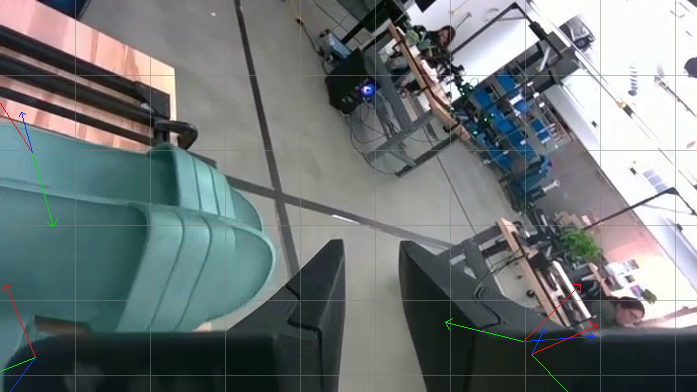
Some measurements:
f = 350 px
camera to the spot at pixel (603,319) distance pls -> Around 250.6cm
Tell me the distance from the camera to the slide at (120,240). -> Around 25.9cm
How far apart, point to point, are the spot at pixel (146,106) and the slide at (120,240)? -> Around 43.8cm
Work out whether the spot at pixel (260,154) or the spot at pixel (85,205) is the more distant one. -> The spot at pixel (260,154)
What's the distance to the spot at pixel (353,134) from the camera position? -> Around 350.5cm
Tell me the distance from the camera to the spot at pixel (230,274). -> Around 30.4cm
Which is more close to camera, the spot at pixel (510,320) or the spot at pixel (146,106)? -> The spot at pixel (510,320)
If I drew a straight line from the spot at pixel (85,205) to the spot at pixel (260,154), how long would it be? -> Around 204.3cm
